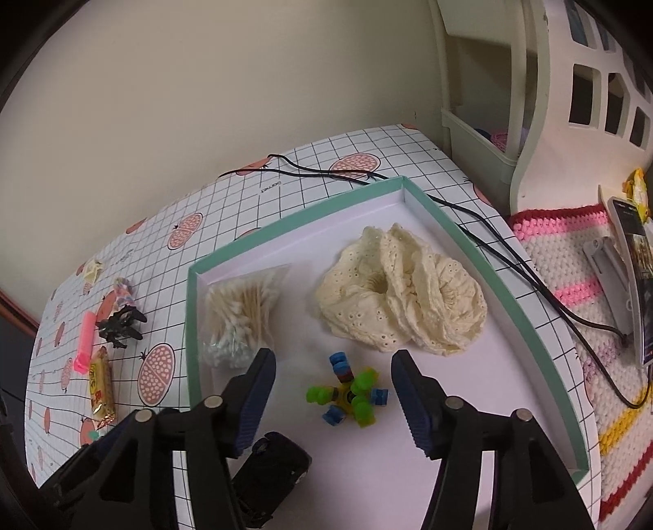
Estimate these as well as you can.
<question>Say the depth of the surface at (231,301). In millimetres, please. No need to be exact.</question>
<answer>184 millimetres.</answer>
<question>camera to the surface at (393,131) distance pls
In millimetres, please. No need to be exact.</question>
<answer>338 millimetres.</answer>
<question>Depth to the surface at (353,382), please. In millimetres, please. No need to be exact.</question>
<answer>132 millimetres.</answer>
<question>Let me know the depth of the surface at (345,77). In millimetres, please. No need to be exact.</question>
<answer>309 millimetres.</answer>
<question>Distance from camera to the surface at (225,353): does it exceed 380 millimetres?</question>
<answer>No.</answer>
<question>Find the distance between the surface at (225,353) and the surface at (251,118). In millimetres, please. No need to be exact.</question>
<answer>393 millimetres.</answer>
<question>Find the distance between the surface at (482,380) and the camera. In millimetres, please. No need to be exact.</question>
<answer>137 millimetres.</answer>
